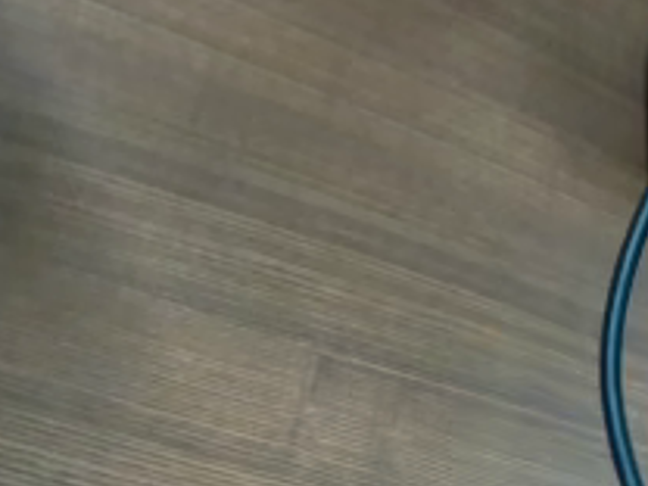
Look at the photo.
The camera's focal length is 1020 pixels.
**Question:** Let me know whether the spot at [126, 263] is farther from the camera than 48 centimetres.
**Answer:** no

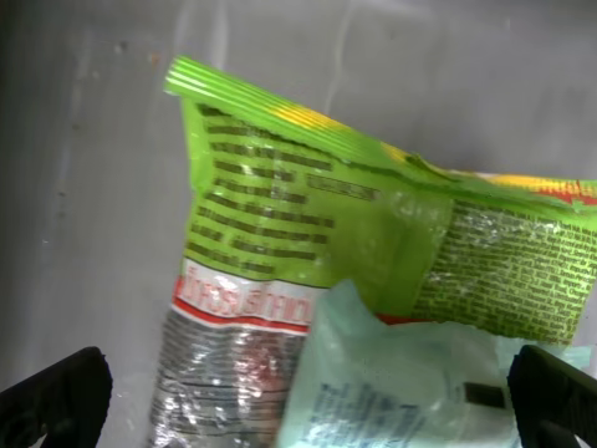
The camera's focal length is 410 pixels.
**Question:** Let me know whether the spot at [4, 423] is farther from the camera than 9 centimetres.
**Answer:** no

